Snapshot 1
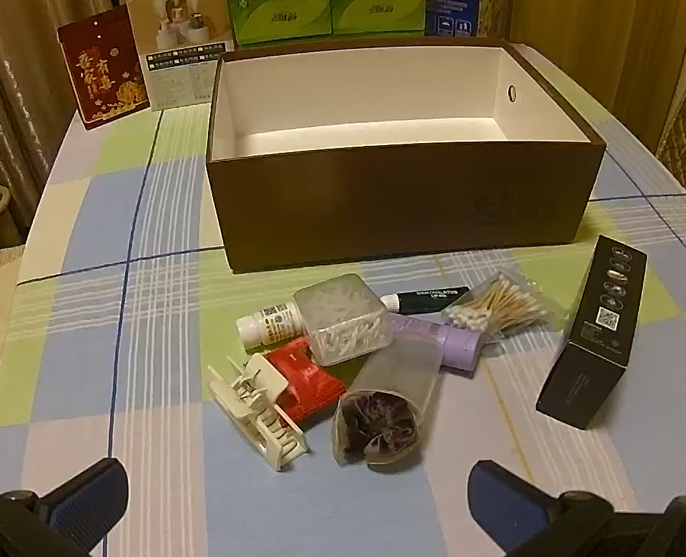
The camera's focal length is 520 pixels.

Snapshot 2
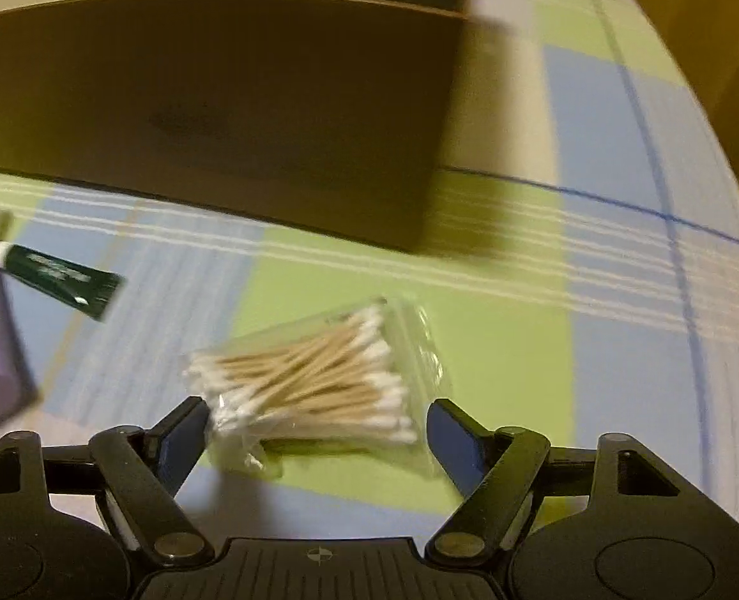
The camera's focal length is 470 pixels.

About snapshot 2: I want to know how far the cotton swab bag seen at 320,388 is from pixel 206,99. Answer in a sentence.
The cotton swab bag seen at 320,388 and pixel 206,99 sit about 4.5 inches from each other.
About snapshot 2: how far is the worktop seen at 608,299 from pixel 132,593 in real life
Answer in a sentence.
Pixel 132,593 and the worktop seen at 608,299 sit about 8.8 inches from each other.
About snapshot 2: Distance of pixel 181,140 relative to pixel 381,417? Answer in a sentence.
Taking depth into account, pixel 381,417 and pixel 181,140 are 5.6 inches apart.
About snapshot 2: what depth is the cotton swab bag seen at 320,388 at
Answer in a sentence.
The cotton swab bag seen at 320,388 sits 5.7 inches from the camera.
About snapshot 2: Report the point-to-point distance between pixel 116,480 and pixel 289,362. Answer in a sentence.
The 3D distance between pixel 116,480 and pixel 289,362 comes to 3.3 inches.
